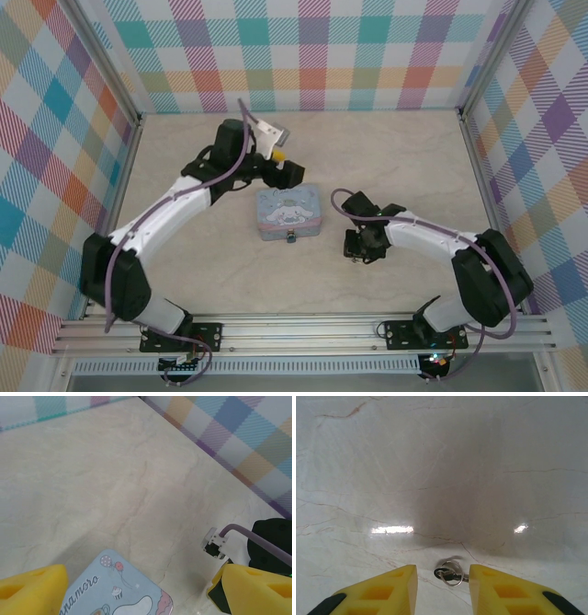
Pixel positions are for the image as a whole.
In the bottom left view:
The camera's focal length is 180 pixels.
To bring the fingertips to the tin at (123, 592), the gripper must move 2.7 centimetres left, 13.6 centimetres down and 9.5 centimetres forward.
